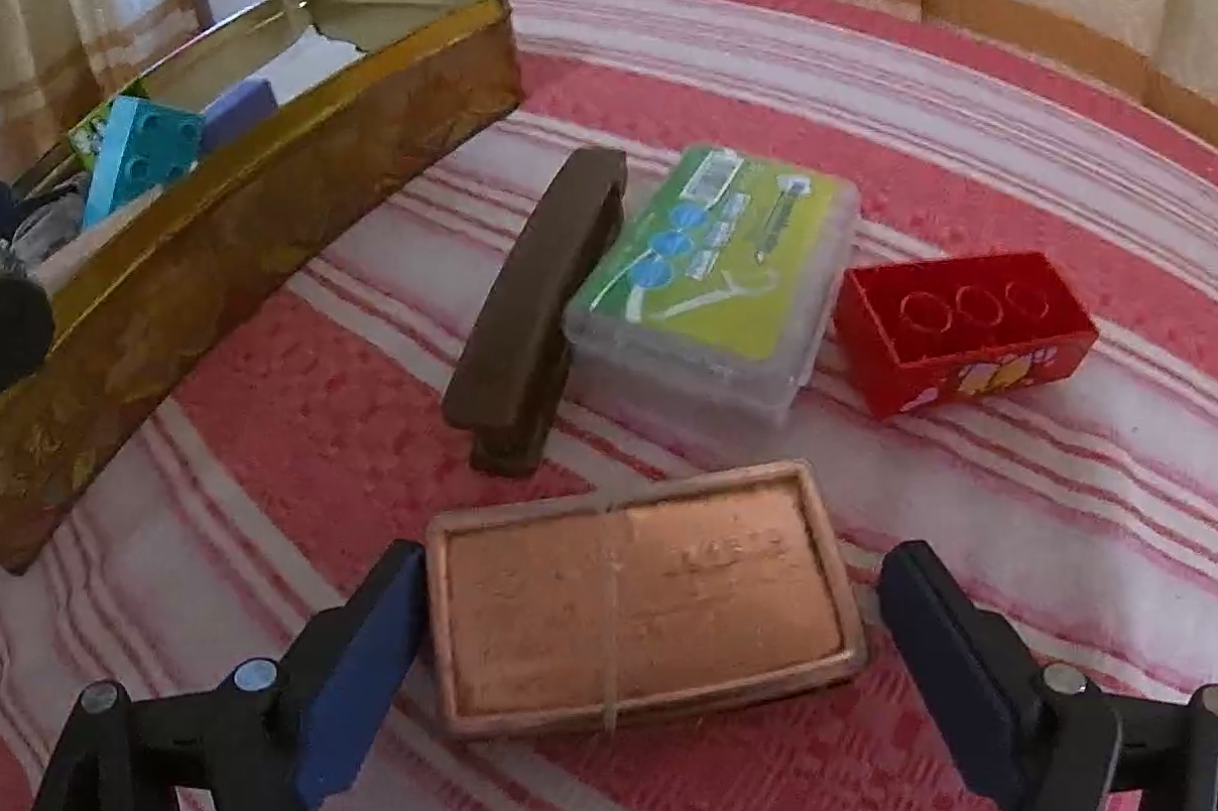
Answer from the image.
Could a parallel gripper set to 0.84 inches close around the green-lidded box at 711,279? no
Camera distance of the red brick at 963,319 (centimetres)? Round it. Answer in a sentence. Along the camera's viewing axis, the red brick at 963,319 is 13 centimetres out.
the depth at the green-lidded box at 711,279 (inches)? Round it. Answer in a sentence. From the lens, the green-lidded box at 711,279 is about 5 inches away.
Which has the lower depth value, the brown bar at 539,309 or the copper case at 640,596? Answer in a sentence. Between the brown bar at 539,309 and the copper case at 640,596, the one closer to the camera is the copper case.
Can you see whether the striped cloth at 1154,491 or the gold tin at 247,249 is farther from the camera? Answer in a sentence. Of the pair the striped cloth at 1154,491 and the gold tin at 247,249, the one farther out is the gold tin.
